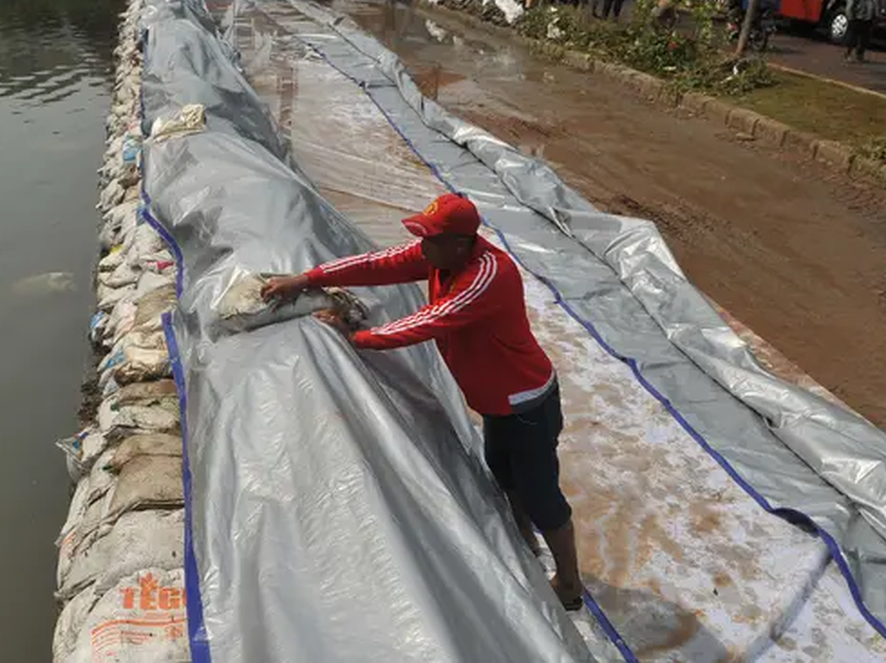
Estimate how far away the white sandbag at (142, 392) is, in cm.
446.9
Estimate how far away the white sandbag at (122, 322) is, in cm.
547.1
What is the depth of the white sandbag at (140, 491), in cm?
374.2
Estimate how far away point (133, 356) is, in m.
4.688
